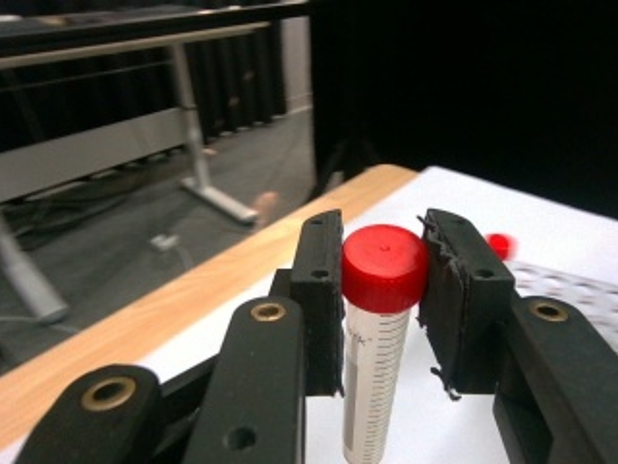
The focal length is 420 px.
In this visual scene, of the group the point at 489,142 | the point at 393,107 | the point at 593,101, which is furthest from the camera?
the point at 393,107

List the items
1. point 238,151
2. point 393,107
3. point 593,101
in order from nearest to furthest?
point 593,101
point 393,107
point 238,151

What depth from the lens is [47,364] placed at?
407 mm

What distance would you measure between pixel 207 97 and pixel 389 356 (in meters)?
2.392

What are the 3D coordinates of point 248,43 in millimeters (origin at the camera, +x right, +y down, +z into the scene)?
(-332, -1045, 2345)

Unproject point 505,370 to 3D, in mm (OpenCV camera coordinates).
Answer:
(36, 25, 73)

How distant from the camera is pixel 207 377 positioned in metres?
0.071

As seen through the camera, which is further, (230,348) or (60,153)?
(60,153)

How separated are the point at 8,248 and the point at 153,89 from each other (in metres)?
0.978

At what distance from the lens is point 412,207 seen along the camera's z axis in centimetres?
57.8

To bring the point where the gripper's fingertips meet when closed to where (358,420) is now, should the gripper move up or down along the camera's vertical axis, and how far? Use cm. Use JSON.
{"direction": "down", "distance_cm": 5.0}

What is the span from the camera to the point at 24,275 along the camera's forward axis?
1471 mm

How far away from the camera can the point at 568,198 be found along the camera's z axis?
42.11 inches

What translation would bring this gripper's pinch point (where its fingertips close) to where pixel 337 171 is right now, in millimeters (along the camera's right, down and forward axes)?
(99, -257, 1608)

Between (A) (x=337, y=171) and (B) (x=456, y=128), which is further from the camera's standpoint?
(A) (x=337, y=171)

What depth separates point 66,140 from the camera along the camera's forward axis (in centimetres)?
150.7

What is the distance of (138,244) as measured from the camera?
1.651 metres

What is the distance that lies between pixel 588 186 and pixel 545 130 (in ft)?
0.597

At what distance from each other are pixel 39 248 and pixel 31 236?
0.107 m

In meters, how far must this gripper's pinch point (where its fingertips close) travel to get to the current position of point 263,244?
0.450

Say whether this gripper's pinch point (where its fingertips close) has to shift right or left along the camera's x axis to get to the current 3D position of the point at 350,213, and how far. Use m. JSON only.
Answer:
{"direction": "right", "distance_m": 0.042}

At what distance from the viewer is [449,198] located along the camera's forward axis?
59.4 cm

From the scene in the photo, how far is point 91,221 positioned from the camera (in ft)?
5.931

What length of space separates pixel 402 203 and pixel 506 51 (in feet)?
2.447

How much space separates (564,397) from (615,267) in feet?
1.665

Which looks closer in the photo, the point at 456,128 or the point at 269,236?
the point at 269,236

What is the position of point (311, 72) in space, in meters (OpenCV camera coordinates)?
(0.013, -0.556, 1.460)
